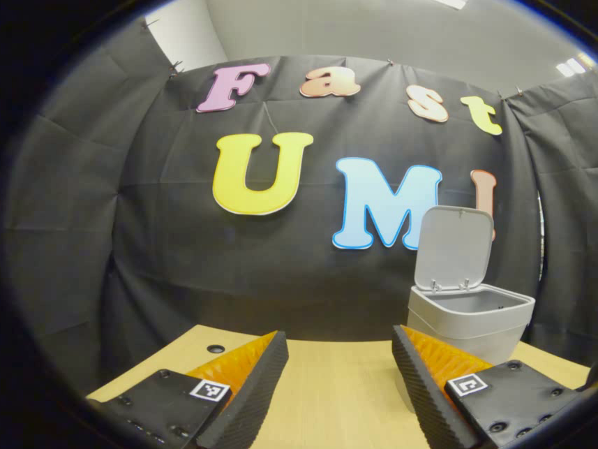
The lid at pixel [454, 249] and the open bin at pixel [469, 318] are 26.1 centimetres apart.
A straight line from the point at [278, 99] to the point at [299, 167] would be 40.8 centimetres long.
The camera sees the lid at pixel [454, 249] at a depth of 43.6 centimetres.
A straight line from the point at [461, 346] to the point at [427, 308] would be 10.9 centimetres long.
